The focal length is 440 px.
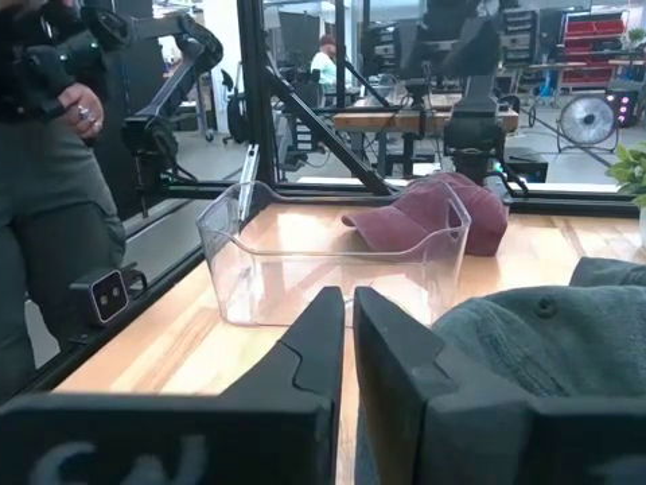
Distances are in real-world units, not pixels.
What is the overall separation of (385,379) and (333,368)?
0.017 m

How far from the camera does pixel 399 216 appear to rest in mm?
633

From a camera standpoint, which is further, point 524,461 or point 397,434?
point 397,434

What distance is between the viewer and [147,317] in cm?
47.0

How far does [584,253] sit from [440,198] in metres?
0.198

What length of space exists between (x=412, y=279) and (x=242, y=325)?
0.588ft

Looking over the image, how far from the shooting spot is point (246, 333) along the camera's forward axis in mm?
434

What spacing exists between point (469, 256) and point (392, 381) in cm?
54.7

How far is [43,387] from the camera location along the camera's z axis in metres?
0.365

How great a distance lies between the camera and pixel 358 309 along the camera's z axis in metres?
0.097

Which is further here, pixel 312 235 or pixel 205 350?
pixel 312 235

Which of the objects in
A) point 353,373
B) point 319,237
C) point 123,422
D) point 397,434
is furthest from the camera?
point 319,237

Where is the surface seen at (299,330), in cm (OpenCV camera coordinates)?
(-0.4, 1.6, 7.9)

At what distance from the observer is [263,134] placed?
79.3 centimetres

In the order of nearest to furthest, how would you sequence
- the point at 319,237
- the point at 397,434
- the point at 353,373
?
the point at 397,434 → the point at 353,373 → the point at 319,237

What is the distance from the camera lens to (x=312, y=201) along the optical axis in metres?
0.847

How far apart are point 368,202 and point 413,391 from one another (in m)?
0.757

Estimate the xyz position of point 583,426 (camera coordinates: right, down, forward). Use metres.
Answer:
(0.020, 0.014, 0.035)

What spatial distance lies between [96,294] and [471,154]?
57.6 cm

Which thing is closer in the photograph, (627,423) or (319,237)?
(627,423)

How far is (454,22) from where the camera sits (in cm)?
48.9

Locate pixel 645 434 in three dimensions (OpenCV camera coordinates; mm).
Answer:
(25, 15, 35)

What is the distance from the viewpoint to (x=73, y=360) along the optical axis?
38.7cm
